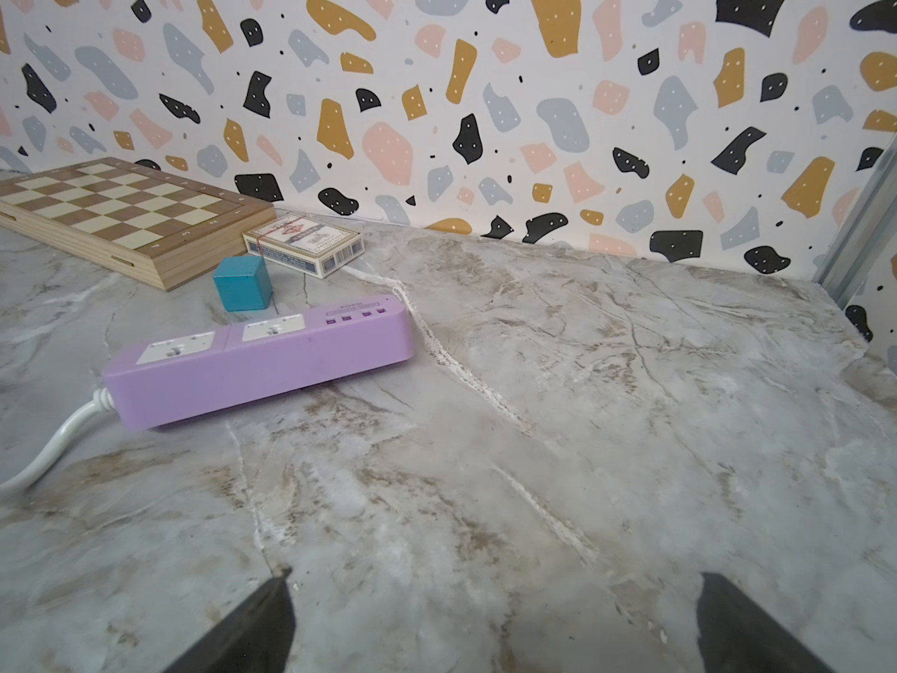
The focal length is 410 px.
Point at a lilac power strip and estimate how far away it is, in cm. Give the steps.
Location: (181, 377)
Opposite edges: (250, 323), (269, 396)
Size in pixels = √((269 − 250)² + (396 − 323)²) = 75 px
Physical size ≈ 4.3 cm
Depth = focal length × physical size ÷ size in pixels = 410 × 4.3 ÷ 75 = 23.5 cm
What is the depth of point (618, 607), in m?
0.18
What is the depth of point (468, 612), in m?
0.17
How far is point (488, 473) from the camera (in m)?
0.23
